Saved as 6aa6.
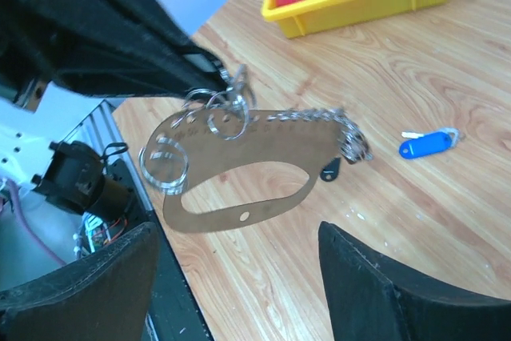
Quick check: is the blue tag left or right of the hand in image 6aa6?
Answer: right
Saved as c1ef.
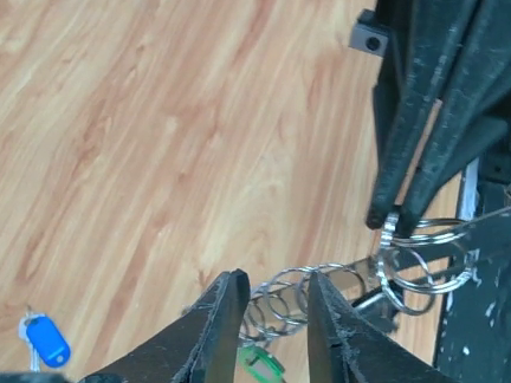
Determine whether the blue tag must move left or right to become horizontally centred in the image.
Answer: right
